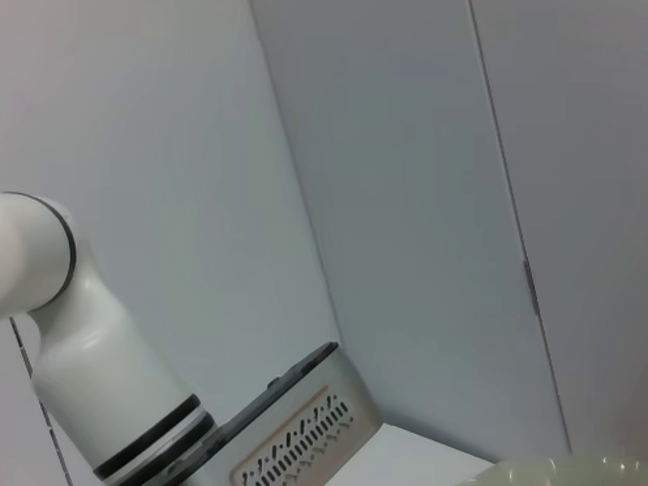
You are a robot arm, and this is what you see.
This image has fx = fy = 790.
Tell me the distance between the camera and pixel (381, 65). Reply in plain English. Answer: The depth of pixel (381, 65) is 0.740 metres.
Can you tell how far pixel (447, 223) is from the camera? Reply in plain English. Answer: The depth at pixel (447, 223) is 0.722 metres.
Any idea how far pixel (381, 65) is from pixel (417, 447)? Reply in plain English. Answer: The distance from pixel (381, 65) to pixel (417, 447) is 0.401 metres.
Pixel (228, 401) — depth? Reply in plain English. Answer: The range from the camera to pixel (228, 401) is 0.951 metres.
